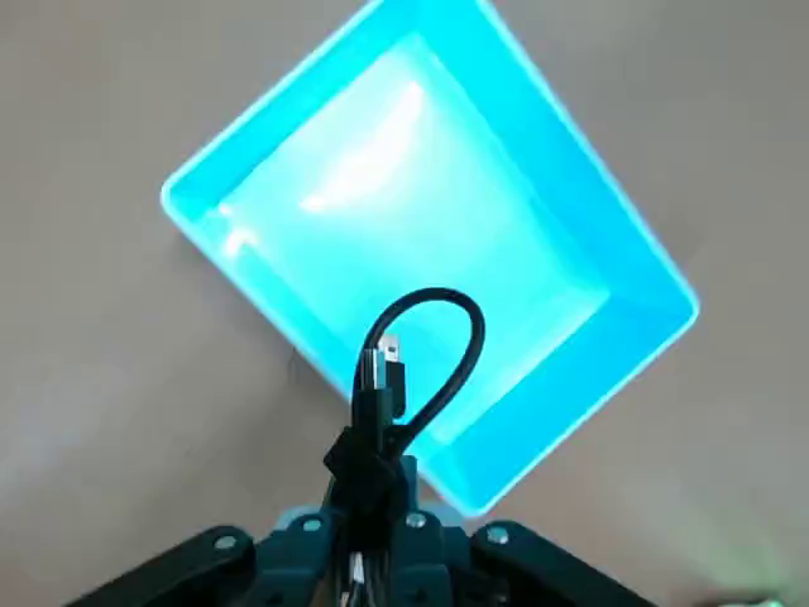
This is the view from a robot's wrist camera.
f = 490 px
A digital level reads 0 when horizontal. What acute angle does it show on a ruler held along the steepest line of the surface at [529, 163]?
About 85 deg.
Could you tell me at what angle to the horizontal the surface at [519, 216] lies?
About 3 deg.
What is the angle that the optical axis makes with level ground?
About 78 deg.
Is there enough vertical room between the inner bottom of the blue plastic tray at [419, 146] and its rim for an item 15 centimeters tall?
Nope.
